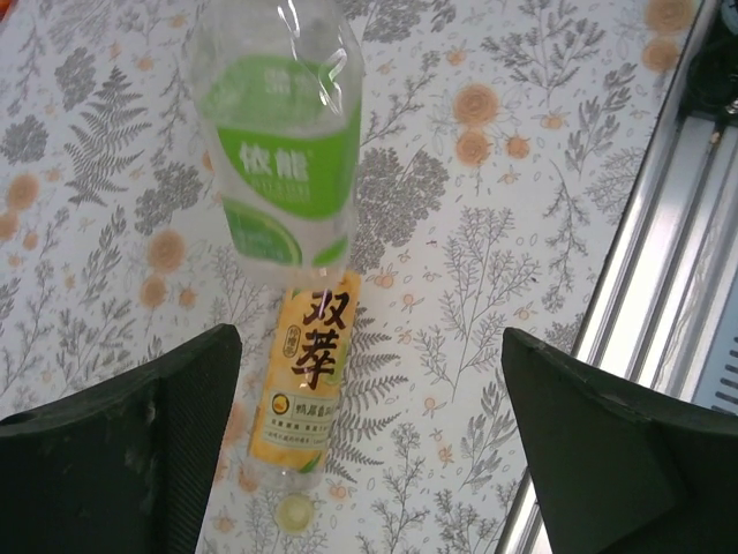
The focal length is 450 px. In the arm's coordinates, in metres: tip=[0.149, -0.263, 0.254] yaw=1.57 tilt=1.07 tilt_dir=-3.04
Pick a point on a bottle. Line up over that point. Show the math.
Bottle: pixel (283, 151)
Spot straight below the gripper: (424, 352)
Error right in the image ~ -0.030 m
Error up in the image ~ 0.064 m
Image right, in the arm's axes = (cos(yaw), sin(yaw)) = (cos(1.57), sin(1.57)) = (0.001, 1.000)
Image up, in the arm's axes = (-sin(yaw), cos(yaw)) = (-1.000, 0.001)
Move = error right * image right + error up * image up = -0.030 * (0.001, 1.000) + 0.064 * (-1.000, 0.001) = (-0.064, -0.030) m
Target = tip + move = (0.149, -0.263) + (-0.064, -0.030) = (0.085, -0.293) m
Distance to move = sqrt((-0.064)**2 + (-0.030)**2) = 0.071 m
Lined up to begin with (within 0.02 m)? 0.071 >= 0.02, so no
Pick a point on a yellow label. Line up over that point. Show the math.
Yellow label: pixel (309, 382)
Spot straight below the gripper: (424, 352)
Error right in the image ~ -0.082 m
Error up in the image ~ -0.024 m
Image right, in the arm's axes = (cos(yaw), sin(yaw)) = (cos(1.57), sin(1.57)) = (0.001, 1.000)
Image up, in the arm's axes = (-sin(yaw), cos(yaw)) = (-1.000, 0.001)
Move = error right * image right + error up * image up = -0.082 * (0.001, 1.000) + (-0.024) * (-1.000, 0.001) = (0.024, -0.082) m
Target = tip + move = (0.149, -0.263) + (0.024, -0.082) = (0.173, -0.345) m
Distance to move = sqrt(0.024**2 + (-0.082)**2) = 0.085 m
Lined up to begin with (within 0.02 m)? 0.085 >= 0.02, so no
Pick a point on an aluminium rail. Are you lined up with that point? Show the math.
Aluminium rail: pixel (657, 290)
Spot straight below the gripper: (424, 352)
Error right in the image ~ 0.187 m
Error up in the image ~ 0.048 m
Image right, in the arm's axes = (cos(yaw), sin(yaw)) = (cos(1.57), sin(1.57)) = (0.001, 1.000)
Image up, in the arm's axes = (-sin(yaw), cos(yaw)) = (-1.000, 0.001)
Move = error right * image right + error up * image up = 0.187 * (0.001, 1.000) + 0.048 * (-1.000, 0.001) = (-0.048, 0.187) m
Target = tip + move = (0.149, -0.263) + (-0.048, 0.187) = (0.101, -0.076) m
Distance to move = sqrt((-0.048)**2 + 0.187**2) = 0.193 m
Lined up (within 0.02 m)? 0.193 >= 0.02, so no
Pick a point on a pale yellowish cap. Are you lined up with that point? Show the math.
Pale yellowish cap: pixel (294, 513)
Spot straight below the gripper: (424, 352)
Error right in the image ~ -0.113 m
Error up in the image ~ -0.136 m
Image right, in the arm's axes = (cos(yaw), sin(yaw)) = (cos(1.57), sin(1.57)) = (0.001, 1.000)
Image up, in the arm's axes = (-sin(yaw), cos(yaw)) = (-1.000, 0.001)
Move = error right * image right + error up * image up = -0.113 * (0.001, 1.000) + (-0.136) * (-1.000, 0.001) = (0.136, -0.113) m
Target = tip + move = (0.149, -0.263) + (0.136, -0.113) = (0.285, -0.376) m
Distance to move = sqrt(0.136**2 + (-0.113)**2) = 0.177 m
Lined up (within 0.02 m)? 0.177 >= 0.02, so no
